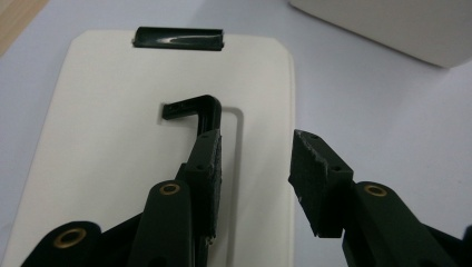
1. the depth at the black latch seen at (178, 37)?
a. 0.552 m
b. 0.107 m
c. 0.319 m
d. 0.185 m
d. 0.185 m
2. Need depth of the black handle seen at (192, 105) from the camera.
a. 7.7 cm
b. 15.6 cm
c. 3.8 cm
b. 15.6 cm
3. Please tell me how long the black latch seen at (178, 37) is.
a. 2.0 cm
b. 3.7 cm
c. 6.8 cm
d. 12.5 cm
c. 6.8 cm
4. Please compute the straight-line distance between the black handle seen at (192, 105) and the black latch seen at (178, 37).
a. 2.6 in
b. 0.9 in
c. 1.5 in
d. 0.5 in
a. 2.6 in
